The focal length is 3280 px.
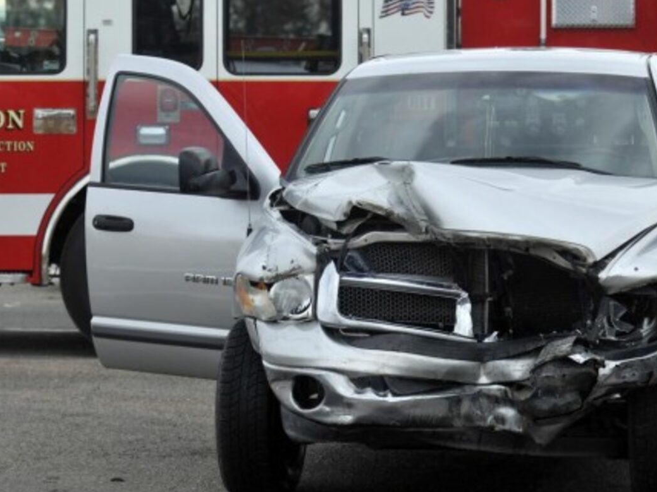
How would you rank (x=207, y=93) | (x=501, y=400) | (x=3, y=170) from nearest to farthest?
(x=501, y=400), (x=207, y=93), (x=3, y=170)

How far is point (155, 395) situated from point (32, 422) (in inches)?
78.0

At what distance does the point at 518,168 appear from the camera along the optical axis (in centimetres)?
1284

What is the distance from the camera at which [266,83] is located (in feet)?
71.2

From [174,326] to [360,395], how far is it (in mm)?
4068

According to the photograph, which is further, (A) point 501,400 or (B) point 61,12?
(B) point 61,12

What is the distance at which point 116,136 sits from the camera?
15487 mm

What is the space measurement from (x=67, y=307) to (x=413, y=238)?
10027 millimetres

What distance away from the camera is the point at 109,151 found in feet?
50.9

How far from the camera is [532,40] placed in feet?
73.3

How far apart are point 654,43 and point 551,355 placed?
11769mm

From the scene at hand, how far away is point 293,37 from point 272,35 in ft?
0.46

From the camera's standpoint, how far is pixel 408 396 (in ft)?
35.5

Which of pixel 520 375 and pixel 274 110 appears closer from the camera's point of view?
pixel 520 375

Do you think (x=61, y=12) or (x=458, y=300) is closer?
(x=458, y=300)

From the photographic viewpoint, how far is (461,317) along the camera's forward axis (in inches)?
433

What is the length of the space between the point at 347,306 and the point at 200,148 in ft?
9.63

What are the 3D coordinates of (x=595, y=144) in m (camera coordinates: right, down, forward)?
(1.08, -0.41, 13.29)

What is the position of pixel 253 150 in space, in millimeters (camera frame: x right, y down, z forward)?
(-341, -436, 14984)

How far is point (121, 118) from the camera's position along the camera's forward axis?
15.6m

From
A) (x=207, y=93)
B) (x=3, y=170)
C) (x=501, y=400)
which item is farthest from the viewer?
(x=3, y=170)

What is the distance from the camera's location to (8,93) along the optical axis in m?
21.5

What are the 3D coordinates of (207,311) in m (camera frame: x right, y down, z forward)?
(-0.55, 0.29, 14.74)
